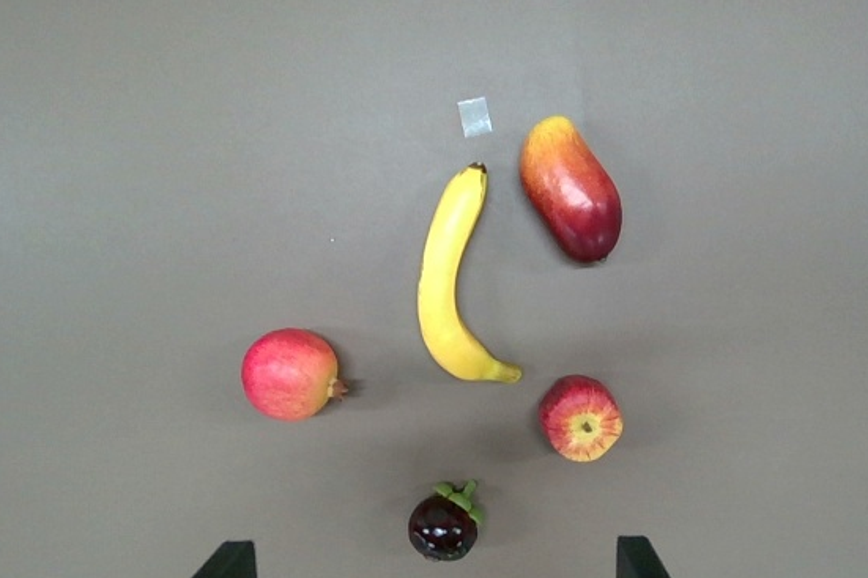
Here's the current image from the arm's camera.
<question>Which direction, left or right, would a camera pan that heads away from the apple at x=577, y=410?
1: right
2: left</question>
<answer>2</answer>
<question>If you swept your gaze across the photo from one side edge to the other, which edge, right or left, should you start from to reach the apple as late as possible?
1: left
2: right</question>
<answer>1</answer>
